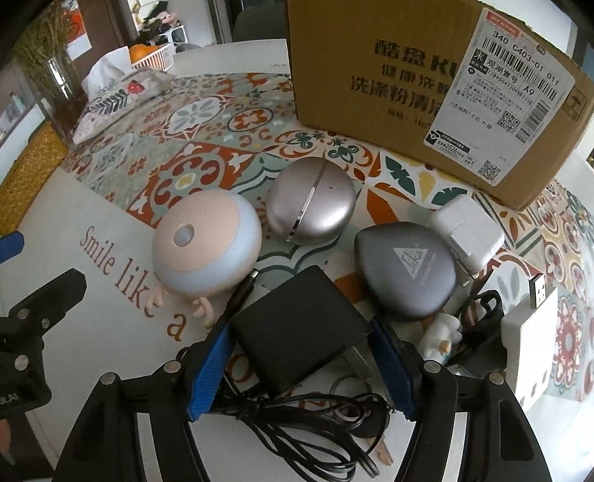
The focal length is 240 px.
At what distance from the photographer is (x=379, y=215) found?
15.7 cm

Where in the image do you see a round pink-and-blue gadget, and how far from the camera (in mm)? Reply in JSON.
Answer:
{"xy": [207, 248], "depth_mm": 117}

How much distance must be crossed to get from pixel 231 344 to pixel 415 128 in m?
0.20

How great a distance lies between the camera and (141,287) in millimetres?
144

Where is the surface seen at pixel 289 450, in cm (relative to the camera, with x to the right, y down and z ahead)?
(-0.4, 9.1, 7.5)

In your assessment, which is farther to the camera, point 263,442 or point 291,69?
point 291,69

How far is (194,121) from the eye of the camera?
251 millimetres

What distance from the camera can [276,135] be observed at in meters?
0.21

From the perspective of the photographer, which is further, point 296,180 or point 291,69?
point 291,69

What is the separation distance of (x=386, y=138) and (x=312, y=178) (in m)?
0.10

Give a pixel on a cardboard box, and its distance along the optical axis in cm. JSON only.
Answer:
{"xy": [415, 87], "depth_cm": 13.0}

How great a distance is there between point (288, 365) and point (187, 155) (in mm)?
215

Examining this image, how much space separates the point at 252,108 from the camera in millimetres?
249

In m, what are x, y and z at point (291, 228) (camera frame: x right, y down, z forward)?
(-0.003, -0.007, 0.130)

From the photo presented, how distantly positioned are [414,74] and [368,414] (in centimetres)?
20.9

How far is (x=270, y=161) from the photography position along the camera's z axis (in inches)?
7.57

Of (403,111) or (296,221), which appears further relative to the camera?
(403,111)

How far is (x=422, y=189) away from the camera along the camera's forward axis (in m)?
0.17

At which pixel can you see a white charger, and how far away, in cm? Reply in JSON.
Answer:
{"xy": [467, 234], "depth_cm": 11.3}

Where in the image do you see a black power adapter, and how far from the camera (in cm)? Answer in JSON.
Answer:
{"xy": [298, 331], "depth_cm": 9.4}

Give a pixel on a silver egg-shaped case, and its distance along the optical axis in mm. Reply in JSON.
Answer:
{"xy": [312, 201], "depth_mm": 131}

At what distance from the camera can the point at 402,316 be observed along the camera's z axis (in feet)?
0.34

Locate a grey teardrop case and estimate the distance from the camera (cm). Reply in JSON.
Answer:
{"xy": [407, 271], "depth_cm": 10.7}
